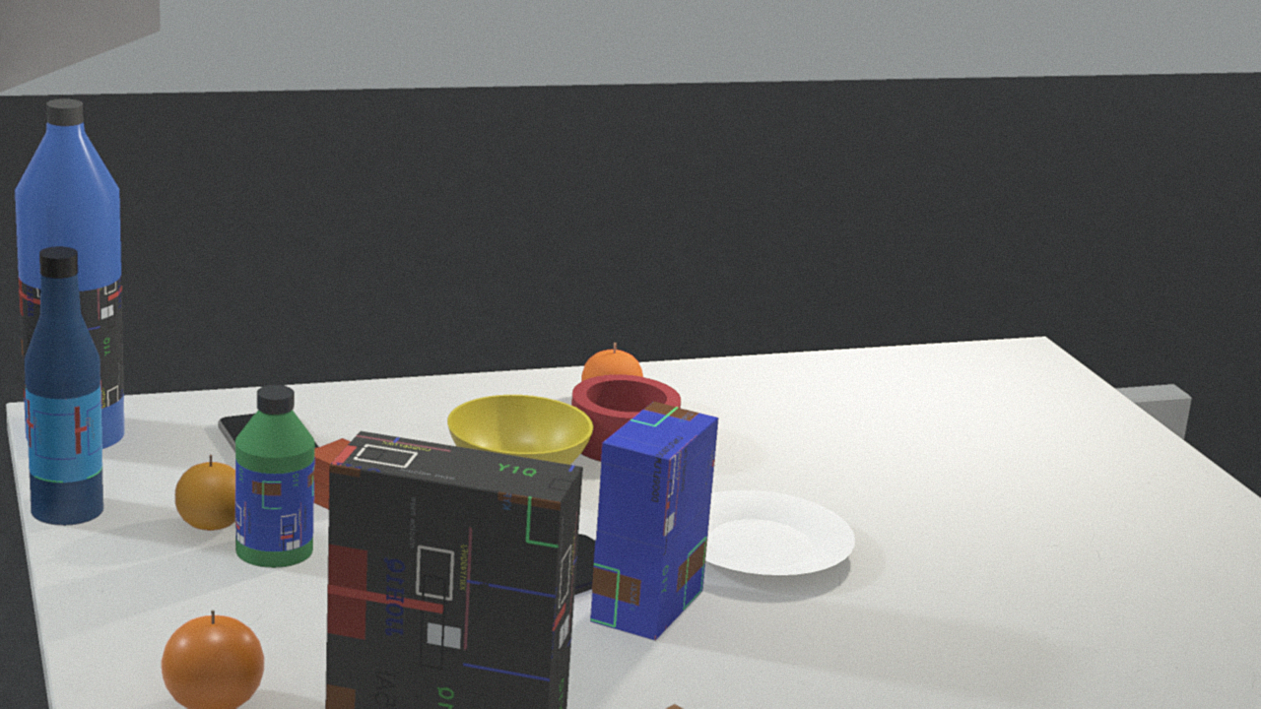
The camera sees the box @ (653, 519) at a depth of 1.61m.
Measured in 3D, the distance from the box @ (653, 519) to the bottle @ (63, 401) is 0.50m.
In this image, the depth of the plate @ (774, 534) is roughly 1.82m.
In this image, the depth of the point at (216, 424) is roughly 1.96m.
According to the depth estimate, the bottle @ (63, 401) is 1.71m from the camera.
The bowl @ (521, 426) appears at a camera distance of 1.96m.
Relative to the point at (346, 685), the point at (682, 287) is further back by 3.42m.
